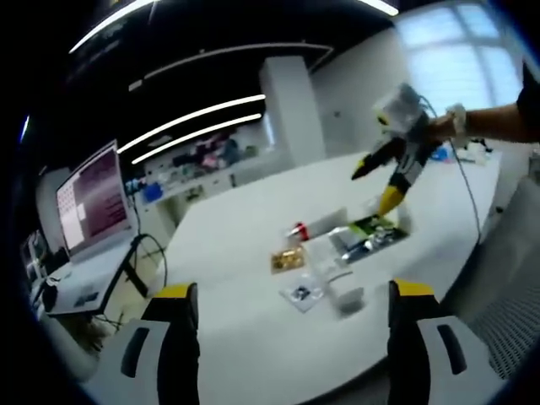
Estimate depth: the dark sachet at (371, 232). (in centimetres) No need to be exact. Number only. 34
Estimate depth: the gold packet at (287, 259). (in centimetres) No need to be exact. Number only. 34
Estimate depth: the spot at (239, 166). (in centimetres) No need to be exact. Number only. 130
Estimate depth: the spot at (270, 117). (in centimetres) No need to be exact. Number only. 288
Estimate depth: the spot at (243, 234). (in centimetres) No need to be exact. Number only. 49
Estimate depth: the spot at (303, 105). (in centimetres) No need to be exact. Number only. 256
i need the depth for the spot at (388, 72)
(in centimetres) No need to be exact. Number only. 164
